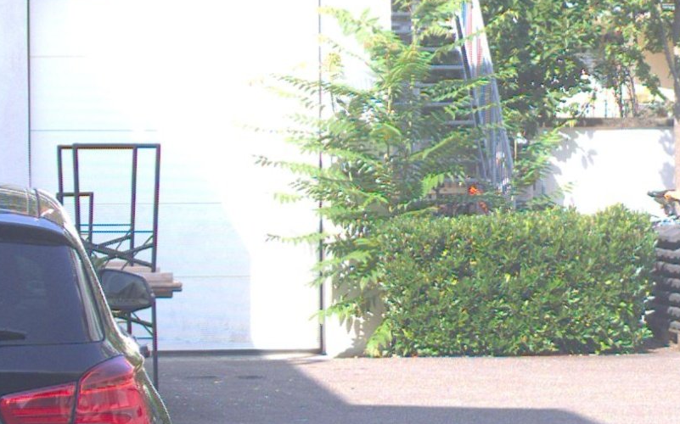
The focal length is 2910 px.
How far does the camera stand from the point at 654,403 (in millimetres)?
17831

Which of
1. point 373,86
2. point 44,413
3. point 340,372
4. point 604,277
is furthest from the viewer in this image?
point 373,86

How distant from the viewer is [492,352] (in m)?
22.0

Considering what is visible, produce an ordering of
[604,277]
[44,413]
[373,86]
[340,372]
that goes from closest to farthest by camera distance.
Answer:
[44,413]
[340,372]
[604,277]
[373,86]

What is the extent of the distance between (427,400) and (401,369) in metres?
2.50

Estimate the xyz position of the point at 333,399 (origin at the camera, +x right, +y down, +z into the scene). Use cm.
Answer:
(-4, 115, 1799)

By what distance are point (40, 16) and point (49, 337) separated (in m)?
16.0

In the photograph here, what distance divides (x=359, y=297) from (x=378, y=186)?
3.34 ft

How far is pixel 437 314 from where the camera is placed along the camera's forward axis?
2196cm

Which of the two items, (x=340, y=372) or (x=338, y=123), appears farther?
(x=338, y=123)

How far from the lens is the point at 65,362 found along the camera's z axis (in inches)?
303

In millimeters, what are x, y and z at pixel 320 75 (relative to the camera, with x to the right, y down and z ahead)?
(-164, -1139, 24408)

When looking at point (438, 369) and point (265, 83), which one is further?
point (265, 83)

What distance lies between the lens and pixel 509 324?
863 inches

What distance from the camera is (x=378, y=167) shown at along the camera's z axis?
23.7 metres

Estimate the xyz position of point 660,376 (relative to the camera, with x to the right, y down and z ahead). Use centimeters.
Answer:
(223, 114, 2024)

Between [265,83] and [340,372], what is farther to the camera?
[265,83]

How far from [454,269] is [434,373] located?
1.77 m

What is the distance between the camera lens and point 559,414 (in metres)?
17.0

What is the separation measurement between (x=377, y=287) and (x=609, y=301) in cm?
253

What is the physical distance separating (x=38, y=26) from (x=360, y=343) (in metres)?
3.65

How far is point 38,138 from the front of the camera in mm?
23526

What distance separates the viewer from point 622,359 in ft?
70.6
